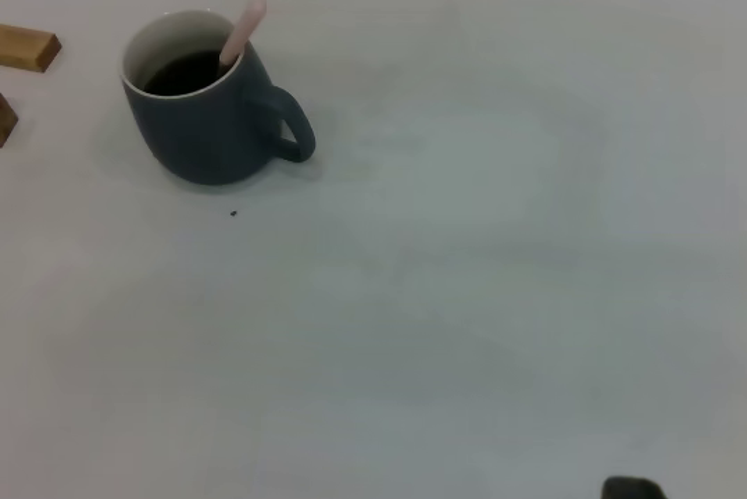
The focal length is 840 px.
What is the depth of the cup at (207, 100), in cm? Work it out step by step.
Physical span ~ 8.0 cm
Edges: (142, 134), (266, 71)
Span in the image = sqrt((266 - 142)**2 + (134 - 71)**2) = 139 px
Depth = focal length * physical span / span in the image = 840 * 8.0 / 139 = 48.3 cm
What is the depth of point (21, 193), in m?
0.528
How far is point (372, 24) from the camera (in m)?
0.588
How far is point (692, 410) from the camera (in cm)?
44.8
